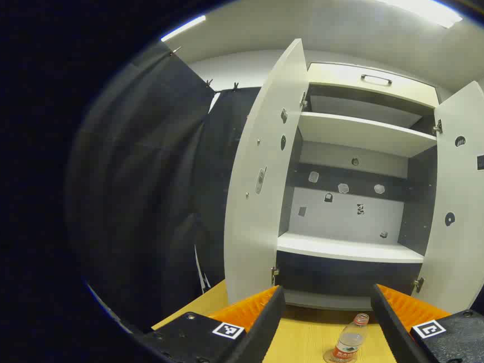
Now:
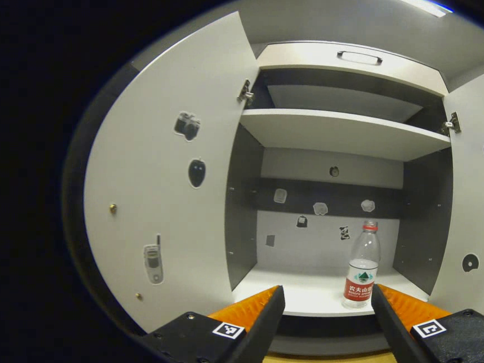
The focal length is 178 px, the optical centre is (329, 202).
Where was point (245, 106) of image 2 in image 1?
[302, 109]
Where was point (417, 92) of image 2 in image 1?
[415, 106]
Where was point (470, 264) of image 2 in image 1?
[450, 220]
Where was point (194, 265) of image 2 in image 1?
[270, 196]
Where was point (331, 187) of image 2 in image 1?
[352, 173]
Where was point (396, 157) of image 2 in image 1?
[402, 154]
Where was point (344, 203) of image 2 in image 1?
[361, 185]
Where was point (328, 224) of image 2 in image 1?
[348, 201]
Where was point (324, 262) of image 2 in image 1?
[343, 231]
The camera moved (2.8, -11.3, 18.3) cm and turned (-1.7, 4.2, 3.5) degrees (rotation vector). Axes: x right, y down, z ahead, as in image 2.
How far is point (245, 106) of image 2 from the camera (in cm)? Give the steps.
Same point in image 1: (302, 109)
Lens distortion: too large to triangulate
Depth by eye: about 29.6 cm
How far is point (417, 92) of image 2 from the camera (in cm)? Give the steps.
Same point in image 1: (415, 106)
Lens distortion: too large to triangulate
Depth by eye: about 35.5 cm
